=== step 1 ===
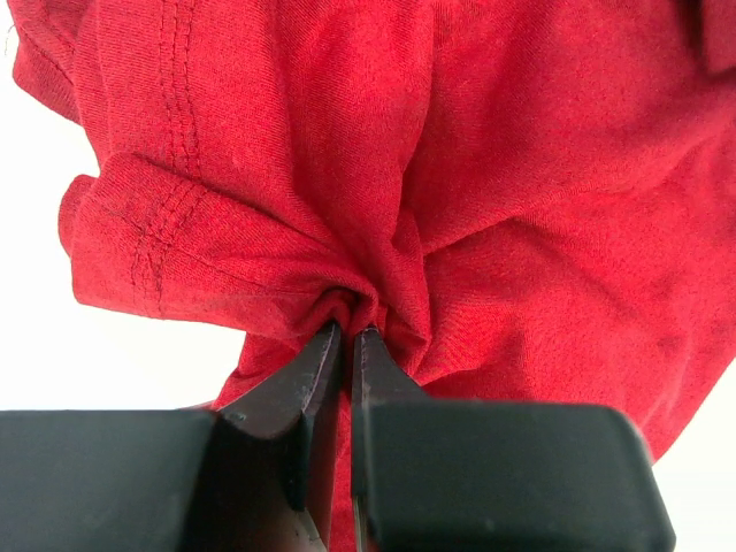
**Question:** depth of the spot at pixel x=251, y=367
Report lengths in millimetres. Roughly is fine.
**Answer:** 142 millimetres.

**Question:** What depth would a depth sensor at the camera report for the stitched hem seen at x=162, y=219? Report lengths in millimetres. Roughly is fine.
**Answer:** 111 millimetres.

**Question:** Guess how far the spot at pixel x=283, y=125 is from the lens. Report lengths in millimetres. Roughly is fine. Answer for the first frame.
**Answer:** 114 millimetres.

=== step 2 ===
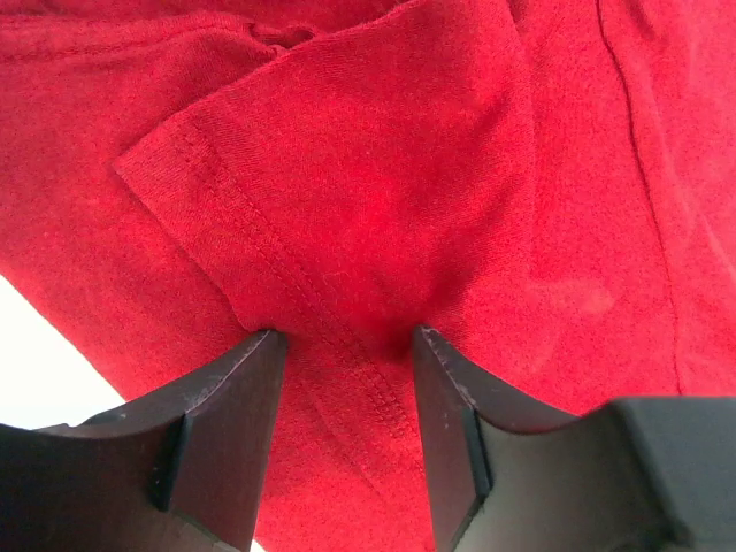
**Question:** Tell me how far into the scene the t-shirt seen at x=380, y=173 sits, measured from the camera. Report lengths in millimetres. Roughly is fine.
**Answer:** 139 millimetres.

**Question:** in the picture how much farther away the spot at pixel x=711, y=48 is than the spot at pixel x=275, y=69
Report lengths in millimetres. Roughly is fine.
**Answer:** 28 millimetres.

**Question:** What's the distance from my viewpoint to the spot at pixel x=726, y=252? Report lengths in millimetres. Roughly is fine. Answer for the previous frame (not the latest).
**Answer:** 185 millimetres.

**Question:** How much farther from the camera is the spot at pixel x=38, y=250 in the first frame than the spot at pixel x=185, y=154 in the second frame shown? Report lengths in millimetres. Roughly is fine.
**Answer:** 25 millimetres.

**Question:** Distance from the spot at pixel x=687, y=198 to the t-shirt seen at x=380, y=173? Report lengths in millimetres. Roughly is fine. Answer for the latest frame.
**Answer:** 120 millimetres.

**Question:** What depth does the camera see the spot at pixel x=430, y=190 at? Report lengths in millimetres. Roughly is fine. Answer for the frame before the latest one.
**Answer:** 141 millimetres.

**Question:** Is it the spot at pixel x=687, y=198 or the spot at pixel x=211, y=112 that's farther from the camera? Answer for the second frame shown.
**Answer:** The spot at pixel x=687, y=198.

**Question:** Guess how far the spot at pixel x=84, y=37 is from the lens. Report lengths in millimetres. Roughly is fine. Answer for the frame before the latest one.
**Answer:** 115 millimetres.

